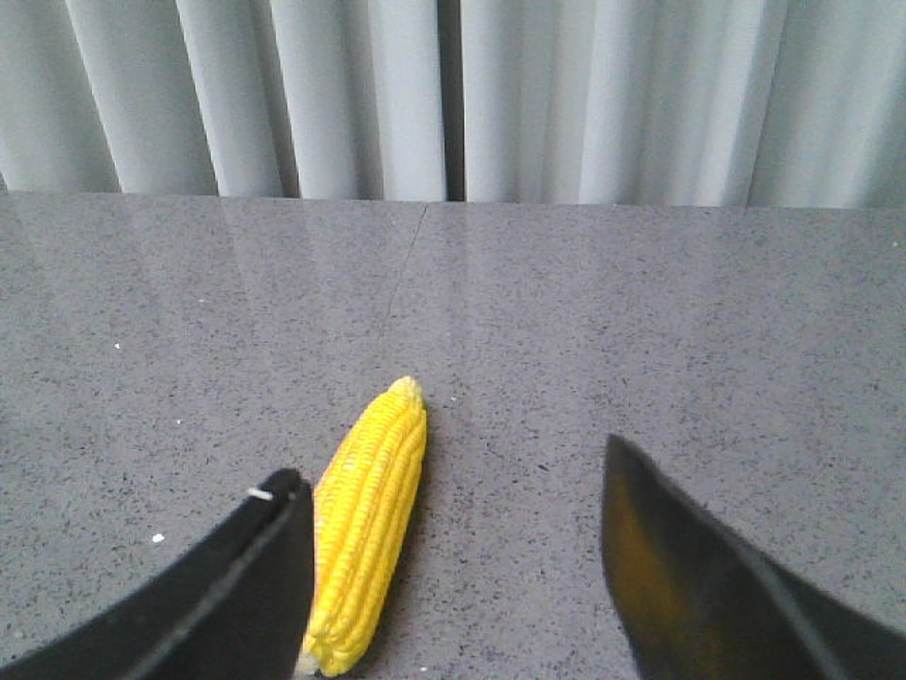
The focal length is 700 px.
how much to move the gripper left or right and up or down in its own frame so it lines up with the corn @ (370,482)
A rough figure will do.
4 cm left, 12 cm down
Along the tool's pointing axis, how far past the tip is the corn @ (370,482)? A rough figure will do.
19 cm
